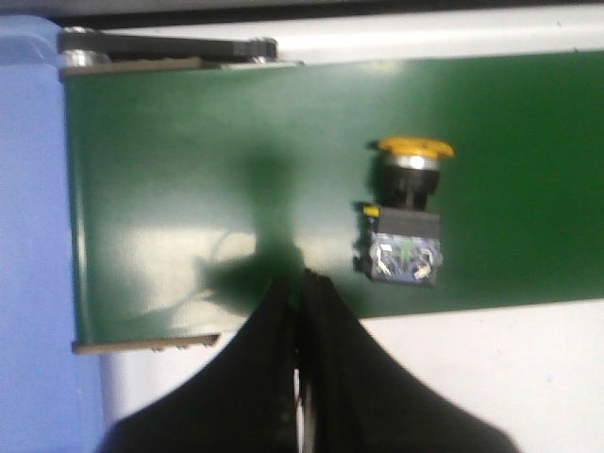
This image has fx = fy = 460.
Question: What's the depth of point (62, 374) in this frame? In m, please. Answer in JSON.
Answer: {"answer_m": 0.322}

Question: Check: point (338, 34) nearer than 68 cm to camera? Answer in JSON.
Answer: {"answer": true}

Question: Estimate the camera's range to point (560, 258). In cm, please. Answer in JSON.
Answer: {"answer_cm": 26.5}

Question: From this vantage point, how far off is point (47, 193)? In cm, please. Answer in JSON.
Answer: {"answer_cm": 32.1}

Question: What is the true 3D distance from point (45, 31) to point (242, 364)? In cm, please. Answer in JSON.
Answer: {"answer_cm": 29.3}

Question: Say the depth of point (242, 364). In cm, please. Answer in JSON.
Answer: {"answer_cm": 7.6}

